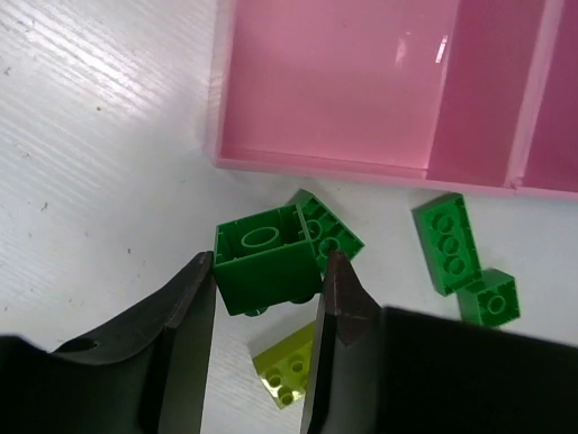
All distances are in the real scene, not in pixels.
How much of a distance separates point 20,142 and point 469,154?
0.24 meters

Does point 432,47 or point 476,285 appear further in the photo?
point 476,285

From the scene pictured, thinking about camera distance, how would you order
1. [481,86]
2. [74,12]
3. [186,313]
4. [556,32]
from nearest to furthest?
[186,313]
[74,12]
[481,86]
[556,32]

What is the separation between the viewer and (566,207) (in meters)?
0.33

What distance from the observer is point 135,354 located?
0.216 ft

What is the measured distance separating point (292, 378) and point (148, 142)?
16.7 centimetres

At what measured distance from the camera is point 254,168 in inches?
7.33

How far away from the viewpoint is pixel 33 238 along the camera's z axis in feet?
0.78

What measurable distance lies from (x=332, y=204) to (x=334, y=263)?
0.15m

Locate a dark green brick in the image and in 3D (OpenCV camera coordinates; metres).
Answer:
(262, 256), at (-0.008, 0.012, 0.135)

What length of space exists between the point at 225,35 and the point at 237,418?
24.0cm

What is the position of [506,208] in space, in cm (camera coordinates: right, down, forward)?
(15.1, -0.6, 31.6)

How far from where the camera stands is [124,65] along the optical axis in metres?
0.23

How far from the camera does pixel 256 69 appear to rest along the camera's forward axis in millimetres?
248

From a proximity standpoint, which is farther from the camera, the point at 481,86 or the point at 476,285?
the point at 476,285

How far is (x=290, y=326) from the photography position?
0.951ft

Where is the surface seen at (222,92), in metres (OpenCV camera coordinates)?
(-0.028, -0.051, 0.180)

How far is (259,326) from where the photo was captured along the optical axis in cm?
28.4
